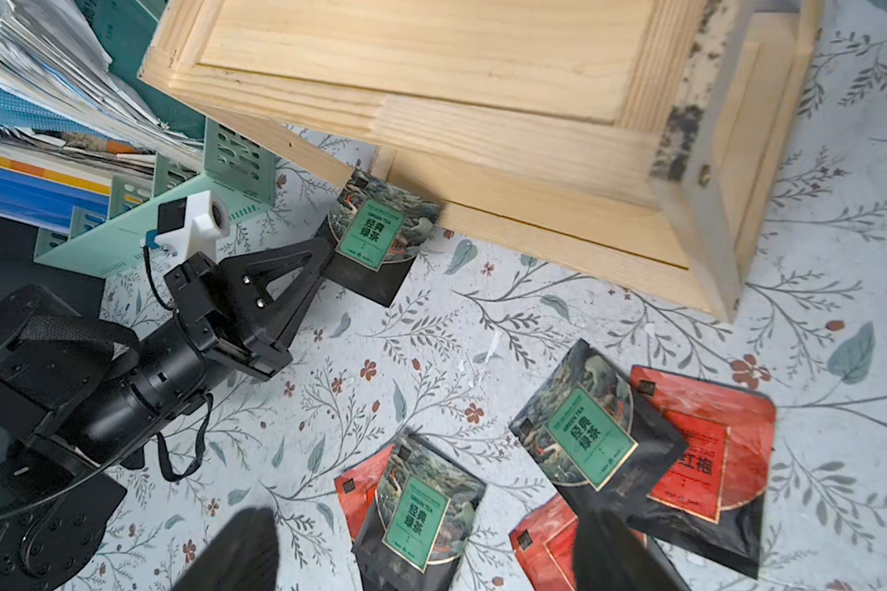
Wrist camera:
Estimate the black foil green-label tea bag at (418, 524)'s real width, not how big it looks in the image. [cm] roughly 7.9 cm
